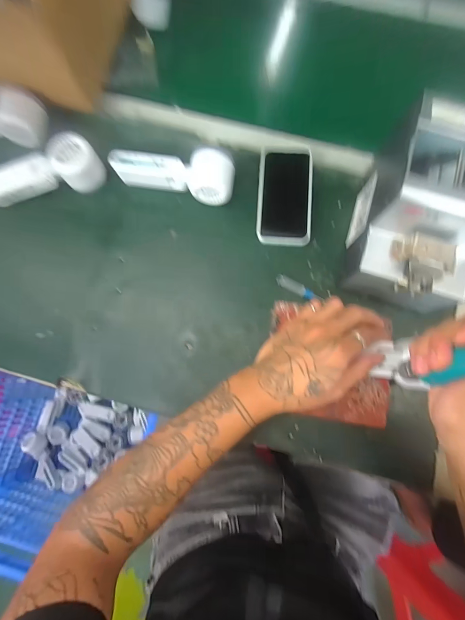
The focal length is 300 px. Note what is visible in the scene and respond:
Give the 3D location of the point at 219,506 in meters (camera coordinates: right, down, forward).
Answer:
(-0.020, 0.306, 0.468)

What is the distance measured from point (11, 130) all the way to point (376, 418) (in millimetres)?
624

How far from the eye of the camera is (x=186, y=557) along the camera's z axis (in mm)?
435

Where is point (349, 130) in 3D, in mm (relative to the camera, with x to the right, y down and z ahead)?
(251, -387, 647)

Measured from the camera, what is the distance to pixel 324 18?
1.817 ft

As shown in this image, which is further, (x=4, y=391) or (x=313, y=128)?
(x=4, y=391)

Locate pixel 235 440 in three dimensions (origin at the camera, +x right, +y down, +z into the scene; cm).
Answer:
(0.3, 13.3, 30.6)

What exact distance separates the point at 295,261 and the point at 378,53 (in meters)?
0.459

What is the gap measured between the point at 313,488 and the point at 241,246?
0.414m

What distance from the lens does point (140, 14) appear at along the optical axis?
498mm

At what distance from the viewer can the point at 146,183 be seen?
1.434 feet

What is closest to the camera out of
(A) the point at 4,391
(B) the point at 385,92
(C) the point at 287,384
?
(C) the point at 287,384

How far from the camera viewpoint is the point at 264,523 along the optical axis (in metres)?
0.442

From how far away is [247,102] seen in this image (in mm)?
668

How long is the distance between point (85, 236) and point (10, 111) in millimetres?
205

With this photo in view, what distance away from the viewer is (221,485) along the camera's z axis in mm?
499

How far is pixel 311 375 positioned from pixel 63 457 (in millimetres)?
1047

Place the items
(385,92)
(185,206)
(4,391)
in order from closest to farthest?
(185,206)
(385,92)
(4,391)

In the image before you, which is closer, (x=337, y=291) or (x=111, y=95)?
(x=337, y=291)

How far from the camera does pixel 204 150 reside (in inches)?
15.81

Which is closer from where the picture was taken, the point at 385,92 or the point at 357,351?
the point at 357,351

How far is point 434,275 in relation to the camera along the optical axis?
1.094 feet
